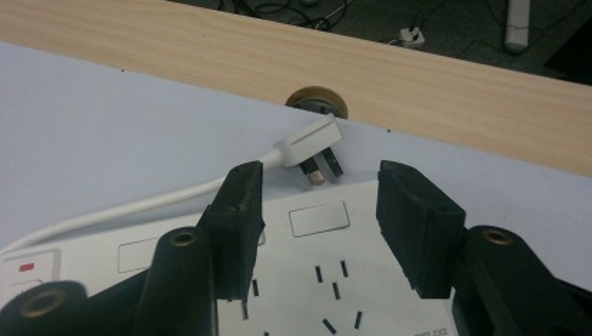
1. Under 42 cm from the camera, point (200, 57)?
yep
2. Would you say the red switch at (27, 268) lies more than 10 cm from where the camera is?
yep
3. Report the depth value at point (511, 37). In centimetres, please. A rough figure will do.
102 cm
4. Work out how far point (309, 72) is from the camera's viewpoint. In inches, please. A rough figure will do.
10 in
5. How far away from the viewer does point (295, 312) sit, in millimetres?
144 mm
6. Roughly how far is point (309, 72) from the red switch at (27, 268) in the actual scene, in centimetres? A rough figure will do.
22 cm
